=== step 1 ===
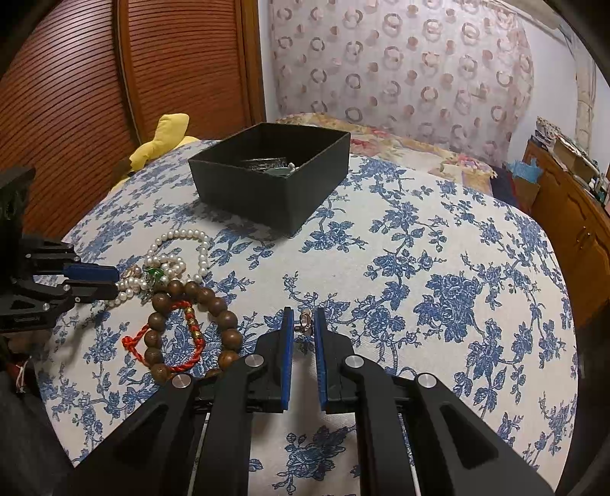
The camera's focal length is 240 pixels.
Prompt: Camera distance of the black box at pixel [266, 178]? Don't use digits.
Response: seventeen centimetres

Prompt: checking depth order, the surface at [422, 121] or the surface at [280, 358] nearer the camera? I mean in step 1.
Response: the surface at [280, 358]

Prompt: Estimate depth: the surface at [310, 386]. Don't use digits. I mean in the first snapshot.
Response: twelve centimetres

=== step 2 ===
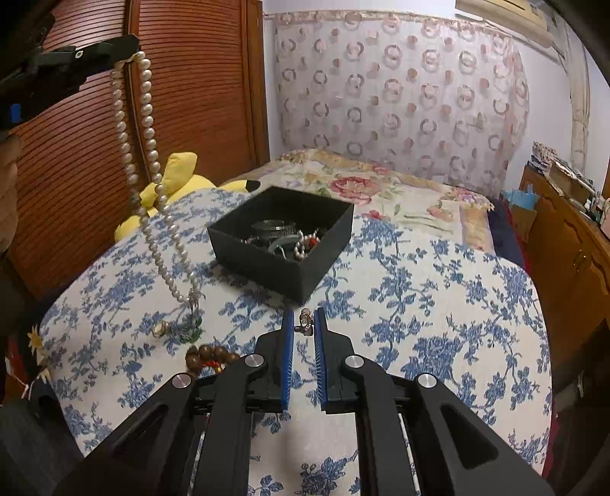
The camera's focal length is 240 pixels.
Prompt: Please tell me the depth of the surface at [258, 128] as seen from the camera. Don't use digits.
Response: one hundred thirty-seven centimetres

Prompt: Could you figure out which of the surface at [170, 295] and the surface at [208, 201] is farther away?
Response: the surface at [208, 201]

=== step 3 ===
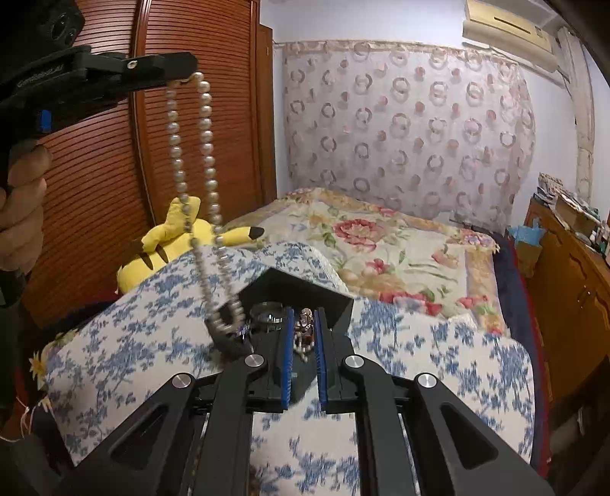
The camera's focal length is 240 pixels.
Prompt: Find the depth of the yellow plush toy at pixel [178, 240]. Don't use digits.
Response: sixty-eight centimetres

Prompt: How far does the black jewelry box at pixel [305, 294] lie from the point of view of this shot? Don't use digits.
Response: thirty-one centimetres

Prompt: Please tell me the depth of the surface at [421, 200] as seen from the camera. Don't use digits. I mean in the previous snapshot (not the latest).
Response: one hundred three centimetres

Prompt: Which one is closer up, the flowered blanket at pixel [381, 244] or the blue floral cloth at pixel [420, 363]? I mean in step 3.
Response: the blue floral cloth

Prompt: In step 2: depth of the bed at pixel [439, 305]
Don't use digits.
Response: twenty-two centimetres

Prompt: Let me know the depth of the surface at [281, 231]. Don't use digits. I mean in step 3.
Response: one hundred seven centimetres

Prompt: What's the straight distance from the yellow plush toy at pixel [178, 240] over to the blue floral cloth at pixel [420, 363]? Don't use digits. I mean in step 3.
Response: seventy-two centimetres

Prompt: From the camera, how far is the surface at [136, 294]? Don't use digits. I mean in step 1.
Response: seventeen centimetres

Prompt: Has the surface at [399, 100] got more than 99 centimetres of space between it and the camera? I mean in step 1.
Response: yes

